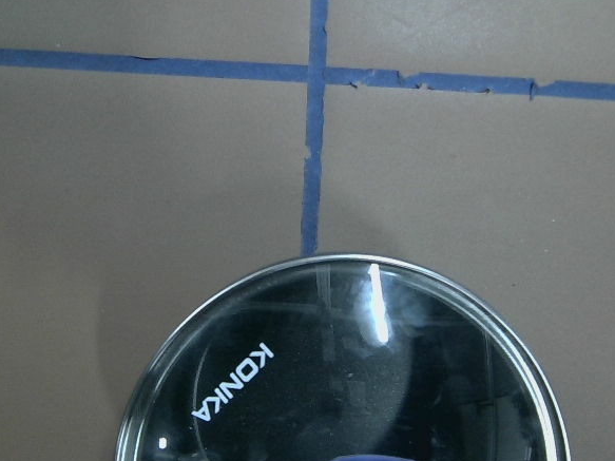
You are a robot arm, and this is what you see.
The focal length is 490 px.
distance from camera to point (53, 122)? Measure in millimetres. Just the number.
277
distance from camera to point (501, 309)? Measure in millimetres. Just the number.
288
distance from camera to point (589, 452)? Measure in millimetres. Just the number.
289
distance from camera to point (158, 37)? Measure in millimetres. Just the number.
281
